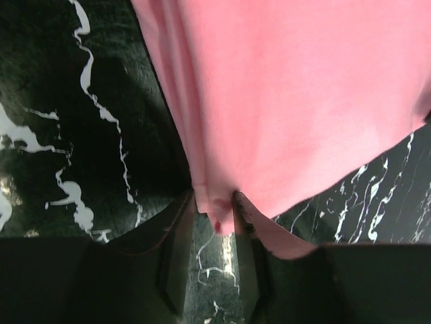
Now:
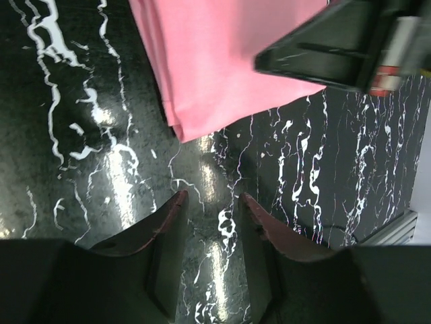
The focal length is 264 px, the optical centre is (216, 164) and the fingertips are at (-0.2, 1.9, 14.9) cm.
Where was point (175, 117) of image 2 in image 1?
[209, 203]
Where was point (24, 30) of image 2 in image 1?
out of view
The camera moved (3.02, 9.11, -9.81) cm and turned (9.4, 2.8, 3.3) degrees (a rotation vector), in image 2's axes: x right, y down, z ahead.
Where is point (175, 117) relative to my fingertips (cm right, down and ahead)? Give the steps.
Match in image 1: (209, 203)
Lens distortion: small
Corrected for the turn = (209, 203) rotated by (-9.4, -2.8, -3.3) degrees = (199, 250)
Parallax in y = 250 − 117 = 133 px
Pixels from centre = 250 − 164 = 86 px
Depth = (focal length × move down − pixels from centre × move ahead) ÷ parallax = (264 × 9.11 − 86 × (-9.81)) ÷ 133 = (2405.04 − (-843.66)) ÷ 133 = 3248.7 ÷ 133 = 24.4 cm
Right of the camera = (x − centre x) × depth ÷ focal length = (175 − 216) × 24.4 ÷ 264 = -3.8 cm
Down from the camera = (y − centre y) × depth ÷ focal length = (117 − 164) × 24.4 ÷ 264 = -4.3 cm
Offset = (right, down, depth) − fingertips = (-3.8, -4.3, 24.4) − (-0.2, 1.9, 14.9) = (-3.6, -6.2, 9.5) cm
Between the fingers? no
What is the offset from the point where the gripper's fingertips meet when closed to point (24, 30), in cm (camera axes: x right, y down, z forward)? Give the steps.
Match in image 1: out of view, so can't triangulate
Depth ≈ 17.8 cm
Right of the camera ≈ -13.1 cm
Down from the camera ≈ -9.1 cm
Offset = (right, down, depth) − fingertips = (-13.1, -9.1, 17.8) − (-0.2, 1.9, 14.9) = (-12.9, -11.0, 2.9) cm
Between the fingers? no
